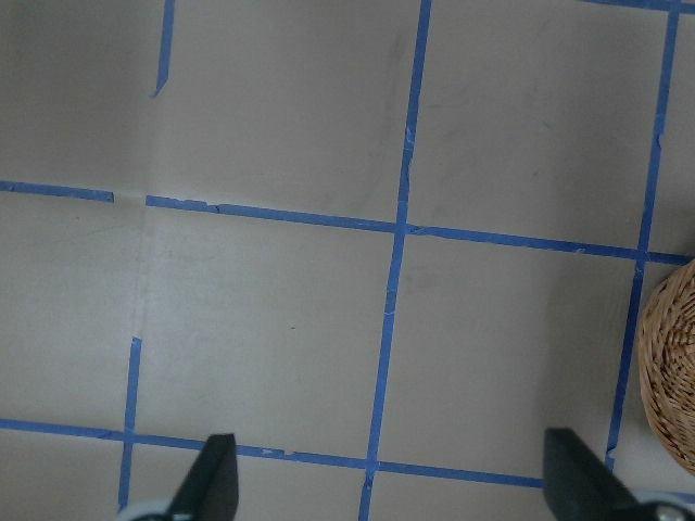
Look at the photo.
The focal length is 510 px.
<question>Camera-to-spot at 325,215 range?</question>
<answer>Roughly 49.3 cm.</answer>
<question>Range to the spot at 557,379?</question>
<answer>It's roughly 50.3 cm from the lens.</answer>
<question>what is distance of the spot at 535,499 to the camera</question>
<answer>About 51.2 cm.</answer>
